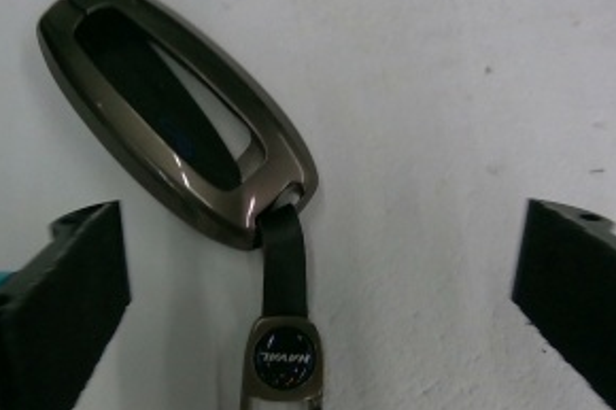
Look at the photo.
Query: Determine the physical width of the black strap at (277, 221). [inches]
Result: 0.4 inches
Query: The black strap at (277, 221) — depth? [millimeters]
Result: 118 millimeters
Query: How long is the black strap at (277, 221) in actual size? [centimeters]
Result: 2.7 centimeters
